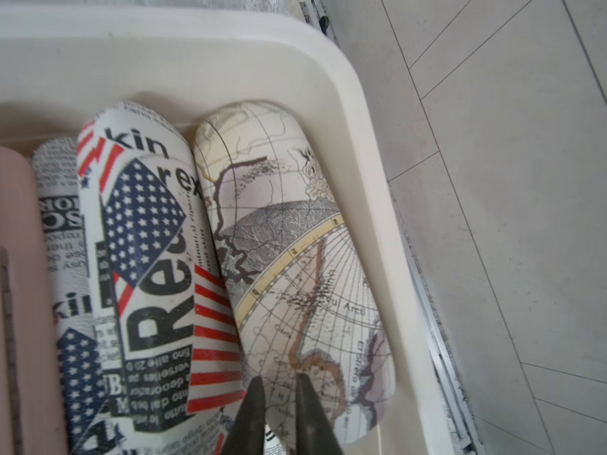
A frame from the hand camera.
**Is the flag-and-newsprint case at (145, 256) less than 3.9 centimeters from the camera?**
no

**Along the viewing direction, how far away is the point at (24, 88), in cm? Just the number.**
10.0

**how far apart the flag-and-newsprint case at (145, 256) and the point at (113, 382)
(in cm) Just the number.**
4.2

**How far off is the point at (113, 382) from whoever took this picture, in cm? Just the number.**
8.0

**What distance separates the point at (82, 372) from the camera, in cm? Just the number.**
9.3

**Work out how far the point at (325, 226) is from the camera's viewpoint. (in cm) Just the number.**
12.1

